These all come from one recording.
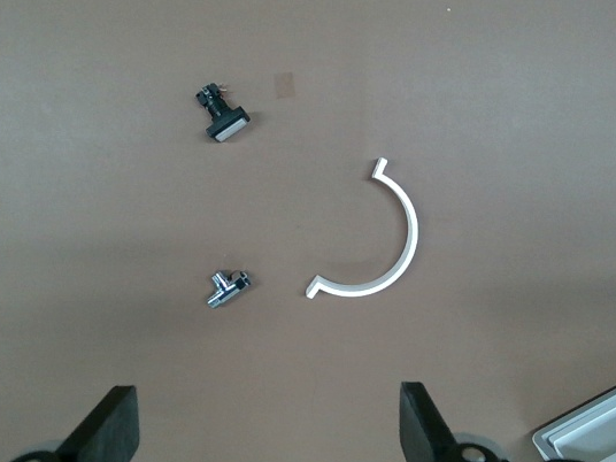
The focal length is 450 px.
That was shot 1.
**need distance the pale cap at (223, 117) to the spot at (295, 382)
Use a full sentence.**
The distance separating the pale cap at (223, 117) and the spot at (295, 382) is roughly 35.3 centimetres.

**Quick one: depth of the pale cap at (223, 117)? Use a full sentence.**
By my estimate, the pale cap at (223, 117) is 51.7 centimetres from the camera.

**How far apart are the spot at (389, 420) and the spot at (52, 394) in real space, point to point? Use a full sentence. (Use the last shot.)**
The spot at (52, 394) lies at a distance from the spot at (389, 420) of about 45.5 centimetres.

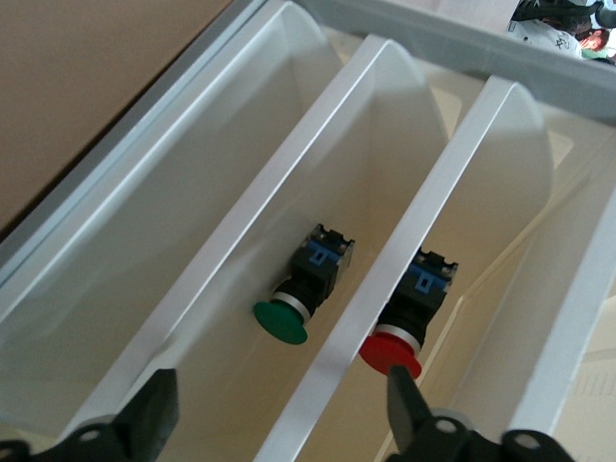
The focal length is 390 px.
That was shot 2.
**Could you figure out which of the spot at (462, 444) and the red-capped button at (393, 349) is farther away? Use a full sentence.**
Measured from the camera, the farther of the spot at (462, 444) and the red-capped button at (393, 349) is the red-capped button at (393, 349).

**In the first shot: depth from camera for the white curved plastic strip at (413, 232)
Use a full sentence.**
In camera coordinates, the white curved plastic strip at (413, 232) has a depth of 55.1 centimetres.

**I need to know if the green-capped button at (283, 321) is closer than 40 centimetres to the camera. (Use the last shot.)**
Yes

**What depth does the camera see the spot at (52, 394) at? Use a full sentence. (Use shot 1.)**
The spot at (52, 394) lies at roughly 59.1 centimetres from the camera.

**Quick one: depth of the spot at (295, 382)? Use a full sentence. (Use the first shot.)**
From the lens, the spot at (295, 382) is about 59.3 centimetres away.

